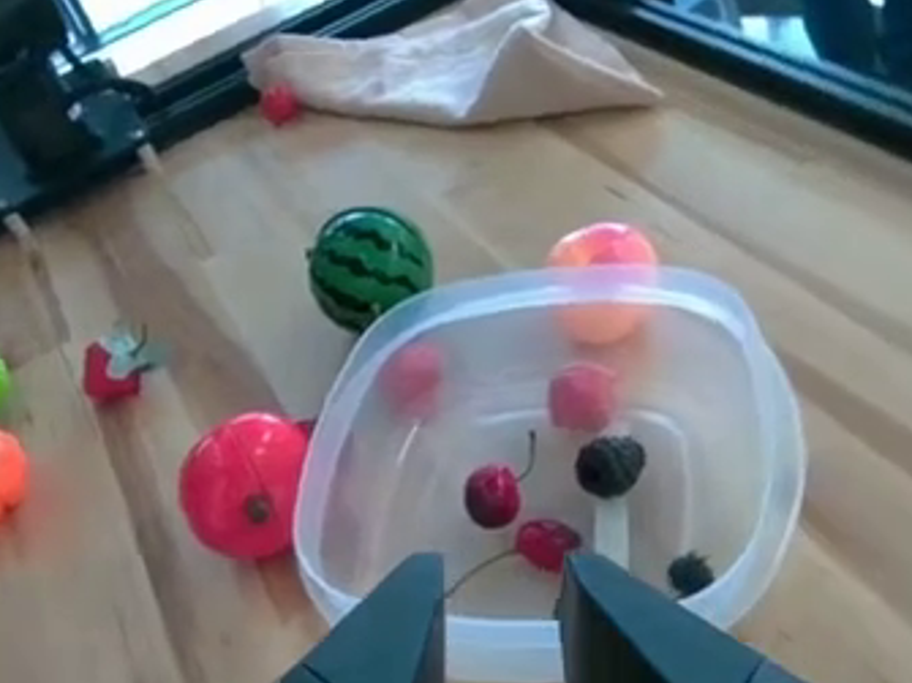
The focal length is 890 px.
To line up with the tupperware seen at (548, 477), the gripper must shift right.
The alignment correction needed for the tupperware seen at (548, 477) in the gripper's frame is 3.6 cm right and 8.7 cm down.
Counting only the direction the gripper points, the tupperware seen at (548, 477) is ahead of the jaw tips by 24.1 cm.
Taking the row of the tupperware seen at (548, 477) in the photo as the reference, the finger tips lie below it.
